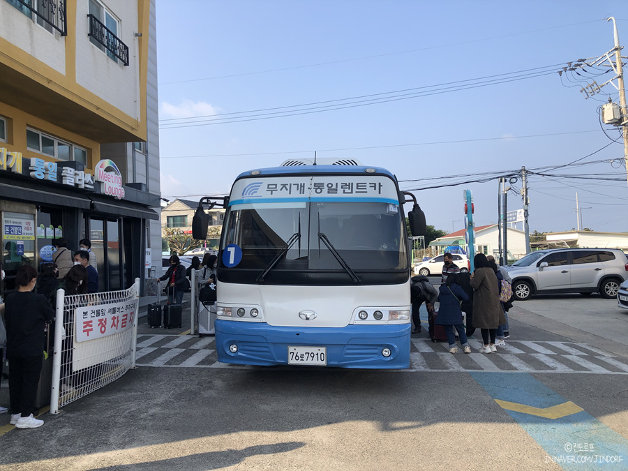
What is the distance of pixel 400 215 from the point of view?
5.83 metres

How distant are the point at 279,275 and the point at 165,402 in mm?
1931

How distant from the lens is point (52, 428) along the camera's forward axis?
4.49 metres

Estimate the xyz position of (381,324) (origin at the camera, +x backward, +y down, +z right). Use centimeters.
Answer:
(-536, 103, 77)

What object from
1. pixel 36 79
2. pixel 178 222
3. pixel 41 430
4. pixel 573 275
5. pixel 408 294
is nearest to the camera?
pixel 41 430

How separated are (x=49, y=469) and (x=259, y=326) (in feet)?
7.93

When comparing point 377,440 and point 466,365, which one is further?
point 466,365

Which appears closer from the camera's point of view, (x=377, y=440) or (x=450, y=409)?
(x=377, y=440)

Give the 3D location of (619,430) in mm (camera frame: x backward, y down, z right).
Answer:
(-4461, 1872, 2931)

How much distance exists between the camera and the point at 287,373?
6520mm

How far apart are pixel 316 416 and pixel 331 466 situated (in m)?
1.13

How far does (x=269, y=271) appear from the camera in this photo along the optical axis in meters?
5.52

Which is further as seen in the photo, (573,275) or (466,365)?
(573,275)

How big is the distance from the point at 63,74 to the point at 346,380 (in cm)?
876

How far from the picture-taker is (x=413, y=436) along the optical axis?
4.32m

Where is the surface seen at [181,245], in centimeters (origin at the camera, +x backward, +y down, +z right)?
(-5366, 113, -1532)

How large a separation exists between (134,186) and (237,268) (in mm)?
9981

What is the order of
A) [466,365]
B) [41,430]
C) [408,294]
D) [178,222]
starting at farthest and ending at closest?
1. [178,222]
2. [466,365]
3. [408,294]
4. [41,430]

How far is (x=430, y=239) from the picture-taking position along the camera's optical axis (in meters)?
73.7

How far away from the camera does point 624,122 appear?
2022cm

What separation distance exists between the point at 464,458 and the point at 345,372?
2.88m

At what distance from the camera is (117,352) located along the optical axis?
610cm

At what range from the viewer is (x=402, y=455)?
3.91 meters
